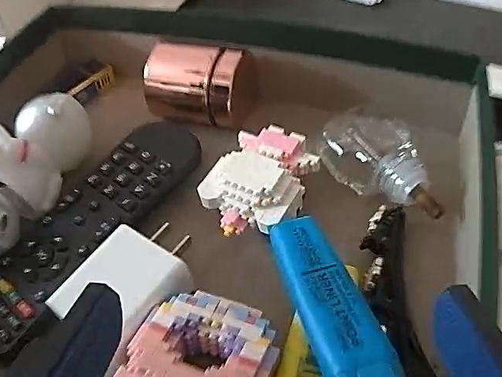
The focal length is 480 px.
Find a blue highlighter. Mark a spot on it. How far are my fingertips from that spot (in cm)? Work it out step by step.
Where the fingertips would meet: at (279, 298), depth ≈ 12.9 cm
Blue highlighter: at (351, 348), depth ≈ 15.3 cm
Forward = object depth − fingertip depth = 15.3 − 12.9 = 2.4 cm
Right of the fingertips ≈ 2.5 cm
Down from the fingertips ≈ 2.5 cm
Total distance = √(forward² + right² + down²) = √(2.4² + 2.5² + 2.5²) = 4.3 cm
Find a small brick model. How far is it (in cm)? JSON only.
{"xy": [204, 359], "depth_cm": 16.9}
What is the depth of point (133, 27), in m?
0.283
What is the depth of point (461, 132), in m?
0.264
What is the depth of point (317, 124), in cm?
27.3
